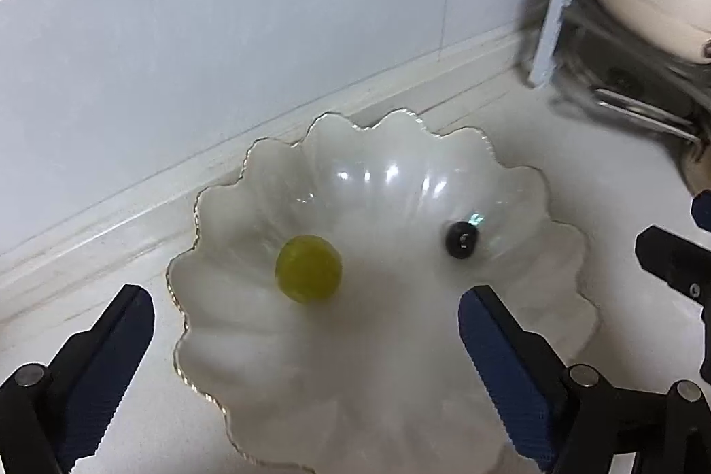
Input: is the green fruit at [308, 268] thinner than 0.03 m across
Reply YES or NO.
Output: NO.
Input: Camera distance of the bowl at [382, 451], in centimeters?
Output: 20.4 cm.
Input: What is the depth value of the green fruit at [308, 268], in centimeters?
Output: 27.8 cm.
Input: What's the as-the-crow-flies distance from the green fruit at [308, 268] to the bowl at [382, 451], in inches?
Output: 5.1 in.
